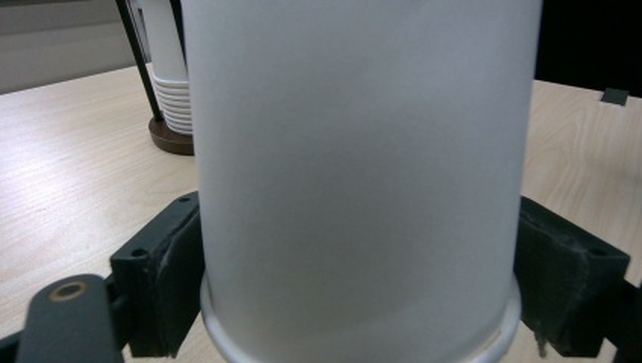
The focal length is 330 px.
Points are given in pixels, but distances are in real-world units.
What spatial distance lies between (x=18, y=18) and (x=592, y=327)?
1790 millimetres

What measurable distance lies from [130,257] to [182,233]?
1.3cm

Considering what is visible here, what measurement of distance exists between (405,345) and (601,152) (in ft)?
0.984

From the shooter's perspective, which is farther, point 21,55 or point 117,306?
point 21,55

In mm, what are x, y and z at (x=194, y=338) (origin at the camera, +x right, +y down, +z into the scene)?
(-55, 68, 142)

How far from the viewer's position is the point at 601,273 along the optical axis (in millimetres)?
60

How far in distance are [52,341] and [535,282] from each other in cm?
8.9

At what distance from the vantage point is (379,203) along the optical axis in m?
0.044

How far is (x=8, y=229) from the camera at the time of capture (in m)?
0.200

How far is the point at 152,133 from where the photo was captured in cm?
28.0

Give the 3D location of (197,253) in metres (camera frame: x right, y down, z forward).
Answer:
(-0.029, 0.017, 0.078)

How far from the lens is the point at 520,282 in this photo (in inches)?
2.96

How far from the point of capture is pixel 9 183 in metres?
0.241

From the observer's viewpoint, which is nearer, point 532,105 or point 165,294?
point 165,294

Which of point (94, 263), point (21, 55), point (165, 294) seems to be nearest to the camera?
point (165, 294)

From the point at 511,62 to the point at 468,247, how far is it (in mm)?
27

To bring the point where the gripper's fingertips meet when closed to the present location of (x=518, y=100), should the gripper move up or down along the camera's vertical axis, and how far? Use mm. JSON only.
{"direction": "up", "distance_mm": 20}

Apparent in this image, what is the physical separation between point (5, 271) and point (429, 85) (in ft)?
0.759

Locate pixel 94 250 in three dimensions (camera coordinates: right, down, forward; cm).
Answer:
(-12.8, 3.9, 18.4)

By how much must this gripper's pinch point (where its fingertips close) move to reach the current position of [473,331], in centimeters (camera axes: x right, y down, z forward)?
(1.7, 1.9, -5.7)

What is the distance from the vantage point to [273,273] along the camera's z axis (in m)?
0.051

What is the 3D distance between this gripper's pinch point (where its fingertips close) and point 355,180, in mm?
71

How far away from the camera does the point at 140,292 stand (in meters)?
0.062

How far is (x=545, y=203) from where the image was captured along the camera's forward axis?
0.212 metres

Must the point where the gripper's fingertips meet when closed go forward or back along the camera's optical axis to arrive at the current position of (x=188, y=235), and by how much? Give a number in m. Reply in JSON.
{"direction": "back", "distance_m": 0.040}

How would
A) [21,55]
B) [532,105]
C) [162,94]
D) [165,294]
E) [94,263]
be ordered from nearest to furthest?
1. [165,294]
2. [94,263]
3. [162,94]
4. [532,105]
5. [21,55]

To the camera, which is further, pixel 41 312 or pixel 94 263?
pixel 94 263
